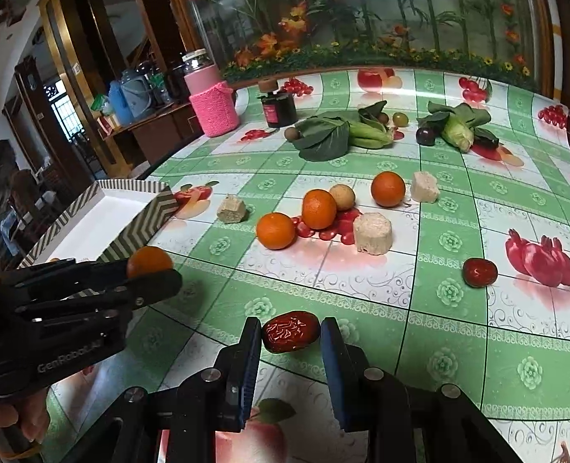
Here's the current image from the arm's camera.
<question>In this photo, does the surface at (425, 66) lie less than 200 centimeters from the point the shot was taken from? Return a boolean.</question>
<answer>true</answer>
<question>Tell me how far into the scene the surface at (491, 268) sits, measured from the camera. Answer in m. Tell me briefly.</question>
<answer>The camera is separated from the surface at (491, 268) by 0.132 meters.</answer>
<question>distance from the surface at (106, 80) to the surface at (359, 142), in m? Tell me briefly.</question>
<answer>Measured point to point, the surface at (106, 80) and the surface at (359, 142) are 2.190 meters apart.</answer>
